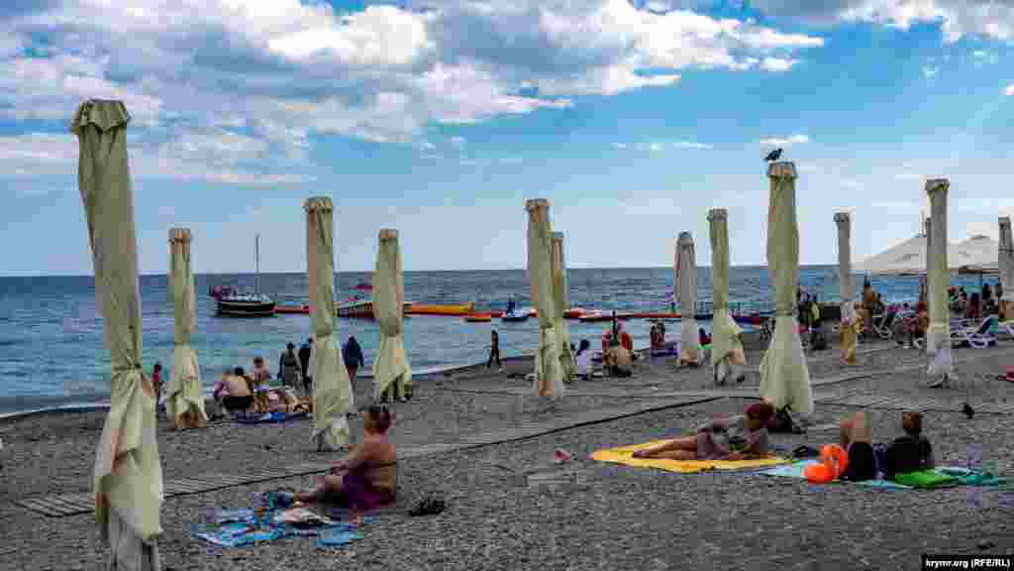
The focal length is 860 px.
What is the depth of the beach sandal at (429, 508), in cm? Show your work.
Edges: (407, 511), (446, 507)
Physical span ~ 32.4 cm
Span in the image = sqrt((446 - 407)**2 + (511 - 507)**2) = 39 px
Depth = focal length * physical span / span in the image = 860 * 32.4 / 39 = 714.5 cm
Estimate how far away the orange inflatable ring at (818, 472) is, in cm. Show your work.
Edges: (804, 472), (835, 472)
Physical span ~ 27.6 cm
Span in the image = 835 - 804 = 31 px
Depth = focal length * physical span / span in the image = 860 * 27.6 / 31 = 765.7 cm
